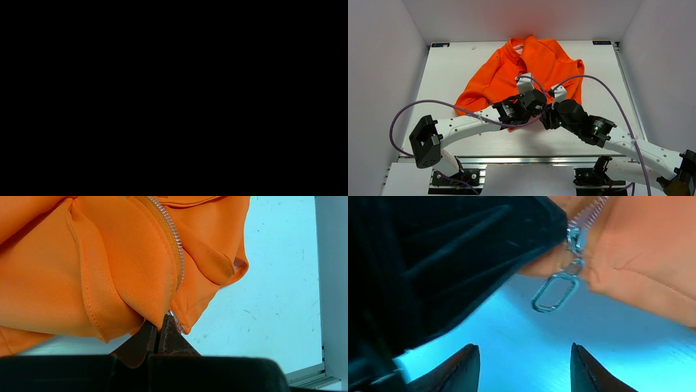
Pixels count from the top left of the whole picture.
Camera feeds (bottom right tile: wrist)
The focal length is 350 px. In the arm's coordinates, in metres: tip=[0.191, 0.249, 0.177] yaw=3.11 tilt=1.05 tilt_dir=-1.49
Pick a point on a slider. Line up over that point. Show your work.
Slider: at (574, 240)
Where the gripper would land: (564, 361)
Offset right in the picture ≈ 0.023 m
Offset up in the picture ≈ 0.048 m
Picture right, in the arm's axes = (cos(yaw), sin(yaw)) = (cos(3.11), sin(3.11)) = (-1.000, 0.032)
Picture up, in the arm's axes = (-sin(yaw), cos(yaw)) = (-0.032, -1.000)
Move = offset right × picture right + offset up × picture up = 0.023 × (-1.000, 0.032) + 0.048 × (-0.032, -1.000) = (-0.025, -0.047) m
New position = tip + move = (0.191, 0.249) + (-0.025, -0.047) = (0.166, 0.202) m
Distance to move = √((-0.025)² + (-0.047)²) = 0.053 m
Lined up already (within 0.02 m)? 0.053 ≥ 0.02, so no
